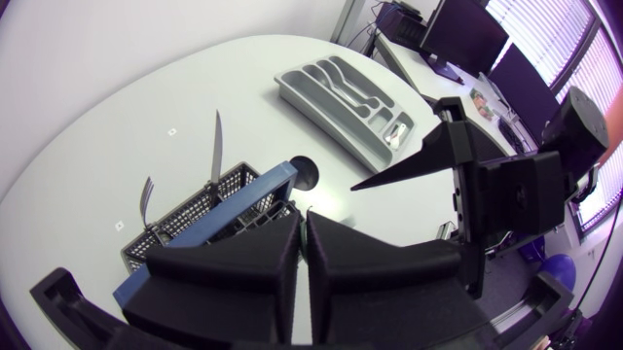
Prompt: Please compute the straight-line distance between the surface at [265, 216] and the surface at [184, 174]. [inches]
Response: around 9.0 inches

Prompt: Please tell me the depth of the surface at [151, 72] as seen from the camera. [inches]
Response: around 20.7 inches

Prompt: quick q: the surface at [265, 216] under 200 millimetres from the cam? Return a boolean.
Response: false

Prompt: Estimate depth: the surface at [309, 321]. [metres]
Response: around 0.295 metres

